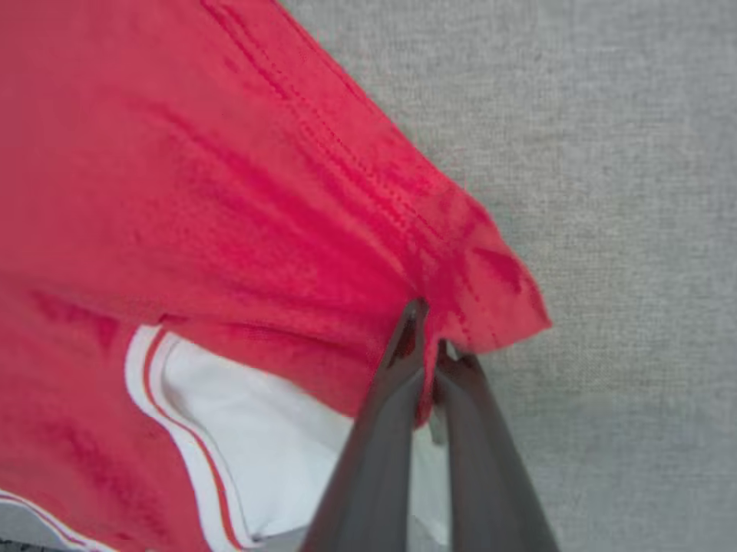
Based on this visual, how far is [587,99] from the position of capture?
3.93 inches

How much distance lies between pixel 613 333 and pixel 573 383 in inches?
0.83

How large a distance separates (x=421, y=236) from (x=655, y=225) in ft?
0.23

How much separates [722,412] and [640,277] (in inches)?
2.23

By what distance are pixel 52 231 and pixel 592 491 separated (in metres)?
0.20

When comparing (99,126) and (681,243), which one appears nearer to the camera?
(681,243)

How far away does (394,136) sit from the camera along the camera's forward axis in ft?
0.36

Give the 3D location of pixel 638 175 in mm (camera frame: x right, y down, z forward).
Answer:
(79, -30, 101)

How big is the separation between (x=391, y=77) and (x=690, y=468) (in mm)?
164

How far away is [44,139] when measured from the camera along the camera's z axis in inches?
5.18

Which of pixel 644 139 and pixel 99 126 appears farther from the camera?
pixel 99 126

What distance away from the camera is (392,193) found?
109mm

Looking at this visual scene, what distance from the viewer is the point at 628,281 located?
0.11m

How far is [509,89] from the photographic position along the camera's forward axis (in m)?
0.10

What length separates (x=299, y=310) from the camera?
12.1 centimetres

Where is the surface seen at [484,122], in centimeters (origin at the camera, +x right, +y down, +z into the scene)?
(3.4, -4.5, 10.6)

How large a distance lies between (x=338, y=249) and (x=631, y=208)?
0.292 ft

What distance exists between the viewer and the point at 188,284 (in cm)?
12.8

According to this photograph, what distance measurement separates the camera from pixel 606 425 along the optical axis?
118 mm

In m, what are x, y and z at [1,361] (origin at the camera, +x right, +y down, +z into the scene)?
(-0.143, 0.033, 0.158)
